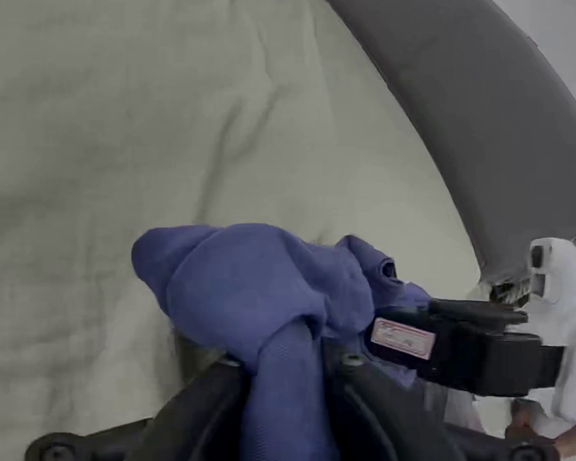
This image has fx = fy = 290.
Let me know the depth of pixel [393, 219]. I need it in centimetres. 42.8 centimetres
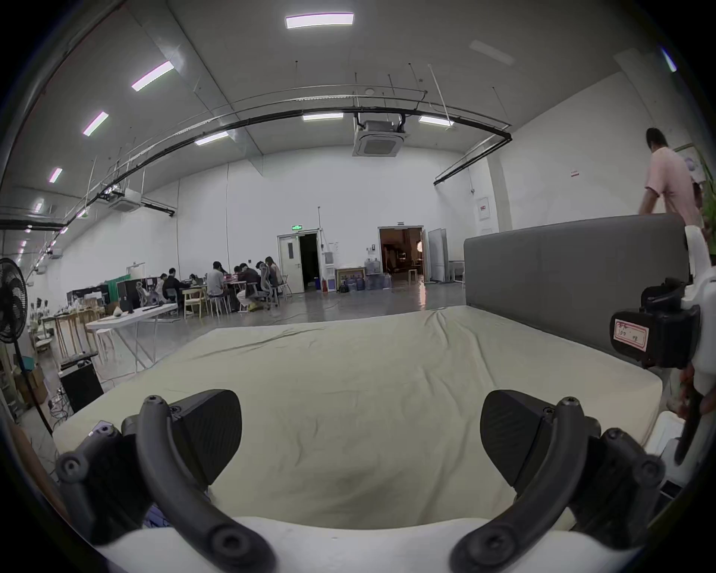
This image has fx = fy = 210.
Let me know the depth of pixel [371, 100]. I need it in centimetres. 407.3 centimetres
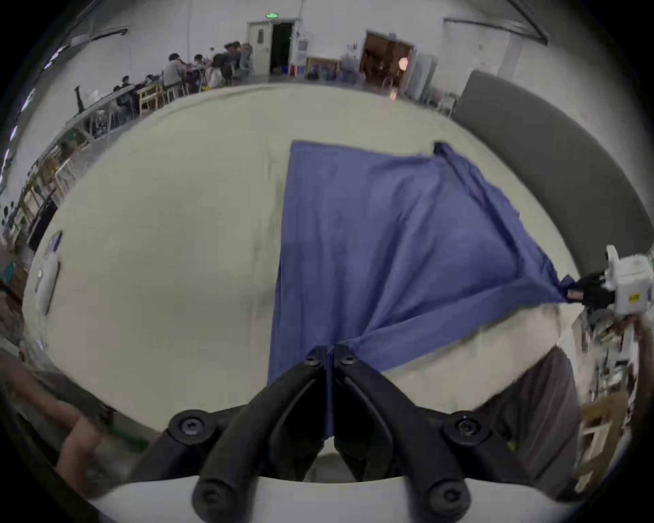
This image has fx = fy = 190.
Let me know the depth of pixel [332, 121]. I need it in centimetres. 42.5 centimetres
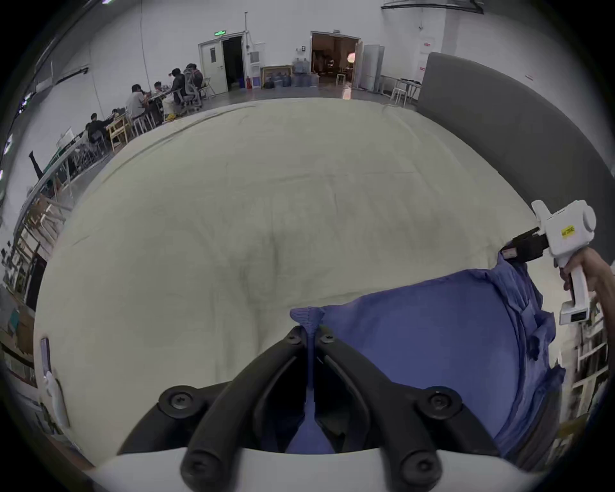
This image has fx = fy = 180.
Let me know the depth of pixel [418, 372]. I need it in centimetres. 10.9 centimetres
